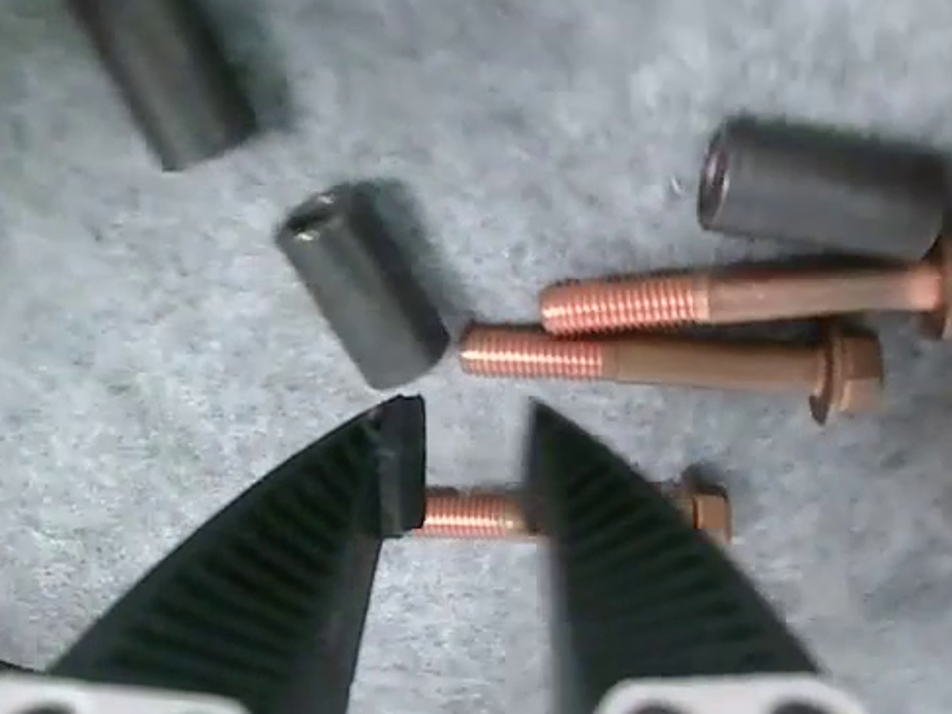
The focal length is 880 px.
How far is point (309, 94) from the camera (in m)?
0.15
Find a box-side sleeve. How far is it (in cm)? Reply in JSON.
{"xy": [822, 188], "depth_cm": 13.4}
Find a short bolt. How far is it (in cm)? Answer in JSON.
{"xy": [475, 510], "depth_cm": 18.7}
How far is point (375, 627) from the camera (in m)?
0.22
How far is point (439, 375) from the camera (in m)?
0.18
